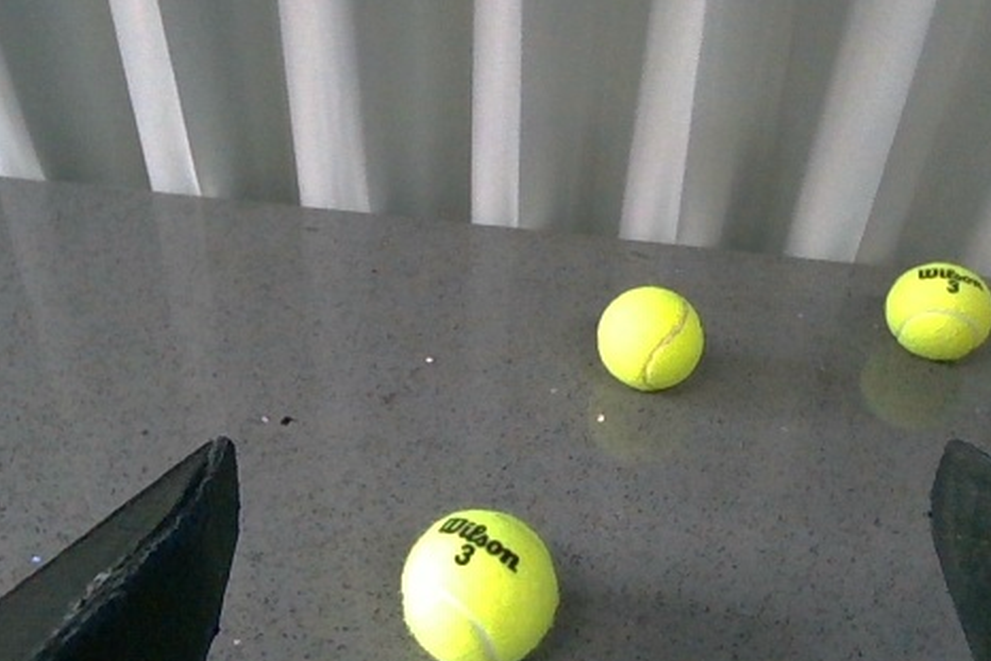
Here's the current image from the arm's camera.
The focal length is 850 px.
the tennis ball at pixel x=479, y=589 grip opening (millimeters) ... 67
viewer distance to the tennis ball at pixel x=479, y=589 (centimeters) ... 34
